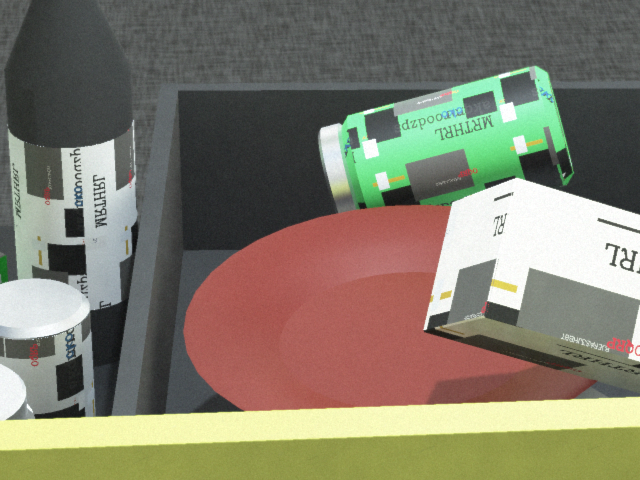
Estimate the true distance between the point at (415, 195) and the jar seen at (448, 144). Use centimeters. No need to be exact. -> Roughly 4 centimeters
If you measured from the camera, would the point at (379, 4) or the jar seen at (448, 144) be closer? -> The jar seen at (448, 144)
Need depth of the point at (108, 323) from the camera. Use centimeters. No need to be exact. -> Roughly 158 centimeters
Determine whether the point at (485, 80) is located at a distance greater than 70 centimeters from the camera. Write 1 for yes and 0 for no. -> 1
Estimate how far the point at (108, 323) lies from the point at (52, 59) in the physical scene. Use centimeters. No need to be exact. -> Roughly 18 centimeters
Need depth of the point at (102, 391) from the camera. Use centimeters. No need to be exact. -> Roughly 157 centimeters
